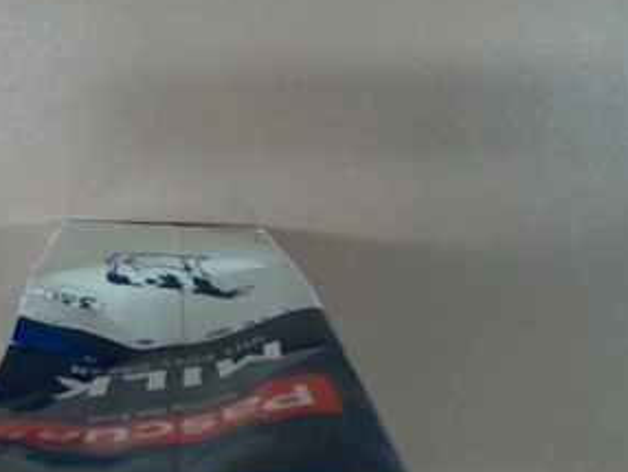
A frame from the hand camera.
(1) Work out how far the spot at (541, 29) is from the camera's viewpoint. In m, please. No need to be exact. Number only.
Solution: 0.29
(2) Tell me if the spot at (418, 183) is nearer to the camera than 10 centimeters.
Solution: Nope
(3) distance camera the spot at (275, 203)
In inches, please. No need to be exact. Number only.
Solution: 11
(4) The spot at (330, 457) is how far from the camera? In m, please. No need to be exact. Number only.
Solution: 0.11
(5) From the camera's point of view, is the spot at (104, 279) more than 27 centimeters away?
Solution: Nope
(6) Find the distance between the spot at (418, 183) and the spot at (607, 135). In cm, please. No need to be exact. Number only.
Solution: 7
